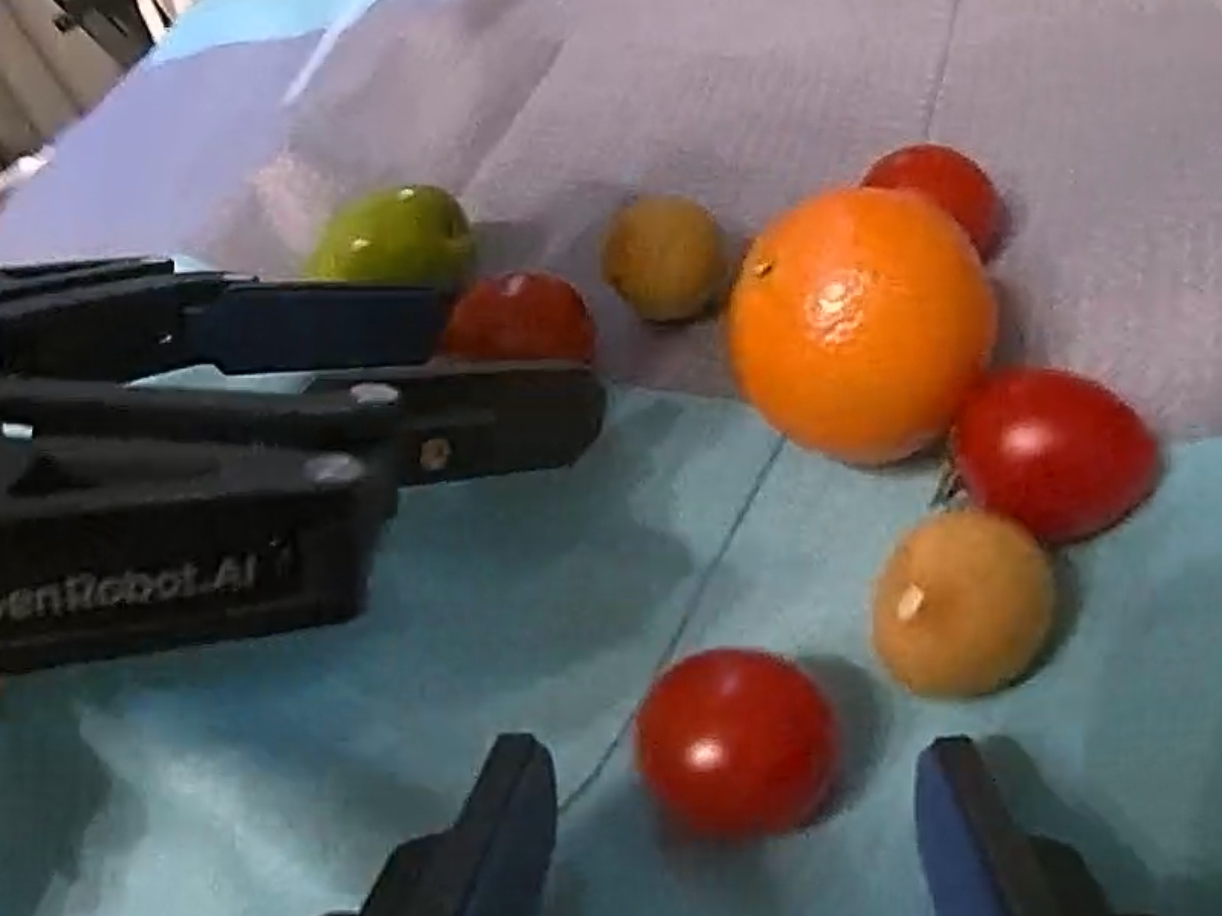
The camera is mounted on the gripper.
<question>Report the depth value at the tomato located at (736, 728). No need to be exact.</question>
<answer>12 centimetres</answer>
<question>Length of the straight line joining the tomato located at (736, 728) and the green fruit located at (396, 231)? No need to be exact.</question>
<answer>15 centimetres</answer>
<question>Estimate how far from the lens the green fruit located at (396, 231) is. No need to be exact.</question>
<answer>20 centimetres</answer>
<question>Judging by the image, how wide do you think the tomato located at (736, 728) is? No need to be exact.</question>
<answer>3 centimetres</answer>
